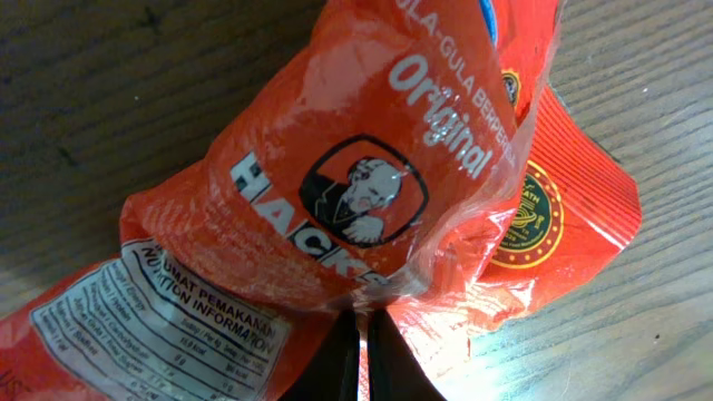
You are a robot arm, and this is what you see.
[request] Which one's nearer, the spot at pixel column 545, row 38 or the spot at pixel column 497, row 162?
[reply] In the comparison between the spot at pixel column 545, row 38 and the spot at pixel column 497, row 162, the closer to the camera is the spot at pixel column 497, row 162.
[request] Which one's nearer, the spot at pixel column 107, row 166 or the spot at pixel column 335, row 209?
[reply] In the comparison between the spot at pixel column 107, row 166 and the spot at pixel column 335, row 209, the closer to the camera is the spot at pixel column 335, row 209.
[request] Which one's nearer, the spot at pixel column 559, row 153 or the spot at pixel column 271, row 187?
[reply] In the comparison between the spot at pixel column 559, row 153 and the spot at pixel column 271, row 187, the closer to the camera is the spot at pixel column 271, row 187.
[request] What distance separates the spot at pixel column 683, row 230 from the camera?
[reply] The estimated depth of the spot at pixel column 683, row 230 from the camera is 12.9cm.
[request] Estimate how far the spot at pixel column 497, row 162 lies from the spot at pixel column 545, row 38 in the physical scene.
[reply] The distance separating the spot at pixel column 545, row 38 and the spot at pixel column 497, row 162 is roughly 4.4cm.
